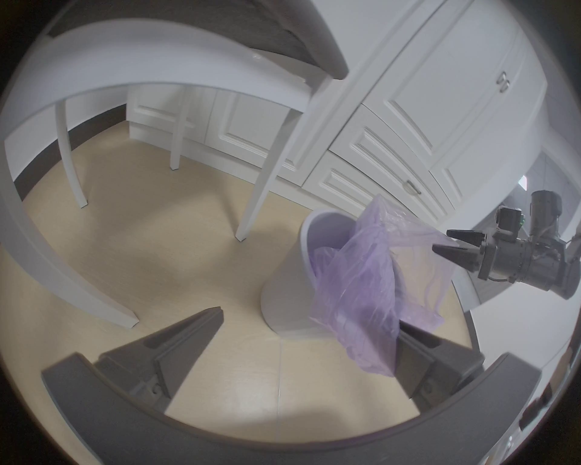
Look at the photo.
Q: Measure the straight-line distance from the surface at (260, 326) to the surface at (190, 130).
A: Approx. 64.9 centimeters
Q: Measure the straight-line distance from the surface at (201, 154) to the surface at (257, 355).
A: Approx. 66.8 centimeters
Q: Measure the straight-line distance from the surface at (156, 288) to the surface at (325, 126).
A: Approx. 61.8 centimeters
Q: Depth estimate for the surface at (156, 288), please.
A: Approx. 25.5 centimeters
Q: What distance separates the surface at (190, 130) from the camera?
A: Approx. 43.6 centimeters
Q: Need the farther of the surface at (257, 355) and the surface at (325, 126) from the camera.
A: The surface at (325, 126)
